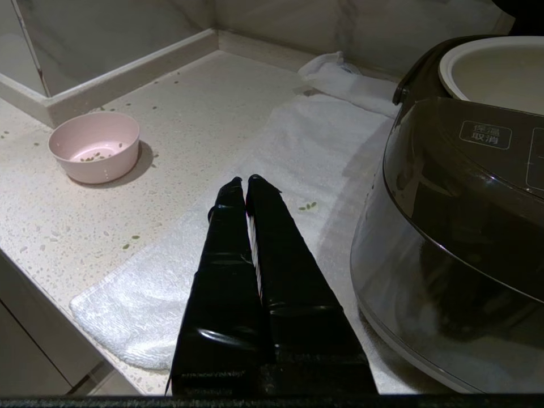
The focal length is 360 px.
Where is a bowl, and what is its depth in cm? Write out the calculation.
Position in the image: (94, 142)
Endpoints: (49, 147), (138, 147)
Span in pixels = 138 - 49 = 89 px
Actual span ~ 11.9 cm
Distance = focal length * actual span / span in pixels = 360 * 11.9 / 89 = 48.1 cm
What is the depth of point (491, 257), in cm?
17.2
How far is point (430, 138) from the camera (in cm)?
19.1
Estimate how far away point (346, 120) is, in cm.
54.8
